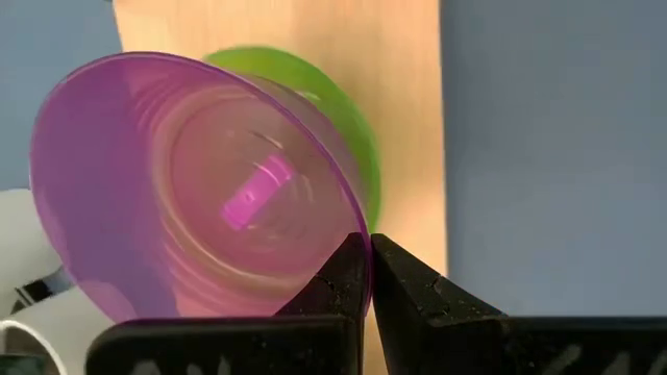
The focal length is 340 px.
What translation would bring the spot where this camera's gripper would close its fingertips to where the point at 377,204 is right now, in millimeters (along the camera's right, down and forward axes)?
(14, -11, 91)

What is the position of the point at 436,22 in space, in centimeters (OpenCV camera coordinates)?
(5.1, -8.6, 17.1)

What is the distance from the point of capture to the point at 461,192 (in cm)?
22.2

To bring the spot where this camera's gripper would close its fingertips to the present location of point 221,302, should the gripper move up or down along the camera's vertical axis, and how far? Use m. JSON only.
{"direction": "down", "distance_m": 0.027}

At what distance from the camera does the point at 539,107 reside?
7.85 inches

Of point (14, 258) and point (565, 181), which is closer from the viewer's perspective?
point (565, 181)

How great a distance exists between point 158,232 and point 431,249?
0.143m

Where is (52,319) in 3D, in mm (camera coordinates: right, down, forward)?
(-254, 114, 299)

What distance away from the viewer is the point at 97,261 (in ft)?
0.419

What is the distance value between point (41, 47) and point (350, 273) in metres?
0.420

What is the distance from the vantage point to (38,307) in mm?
302

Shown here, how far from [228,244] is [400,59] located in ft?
0.416

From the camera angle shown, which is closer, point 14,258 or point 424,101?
point 424,101

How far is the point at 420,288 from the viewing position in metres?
0.069

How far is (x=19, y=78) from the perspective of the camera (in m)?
0.349

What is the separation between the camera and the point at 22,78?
34.7cm

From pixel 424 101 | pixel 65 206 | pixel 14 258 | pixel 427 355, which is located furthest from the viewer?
pixel 14 258

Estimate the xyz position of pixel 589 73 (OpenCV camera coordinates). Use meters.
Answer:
(0.143, -0.067, 0.188)

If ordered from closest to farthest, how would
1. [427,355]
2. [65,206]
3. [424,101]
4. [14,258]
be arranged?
[427,355] → [65,206] → [424,101] → [14,258]

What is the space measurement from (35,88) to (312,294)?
42.9 cm

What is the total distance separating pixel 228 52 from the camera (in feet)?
0.641

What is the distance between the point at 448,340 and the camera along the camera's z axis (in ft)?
0.161

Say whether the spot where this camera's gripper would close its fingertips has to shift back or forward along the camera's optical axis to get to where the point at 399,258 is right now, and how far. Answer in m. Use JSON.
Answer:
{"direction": "back", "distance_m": 0.024}

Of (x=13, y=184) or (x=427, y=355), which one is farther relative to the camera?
(x=13, y=184)

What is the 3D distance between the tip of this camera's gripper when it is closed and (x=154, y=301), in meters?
0.090

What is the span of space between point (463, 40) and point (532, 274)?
155mm
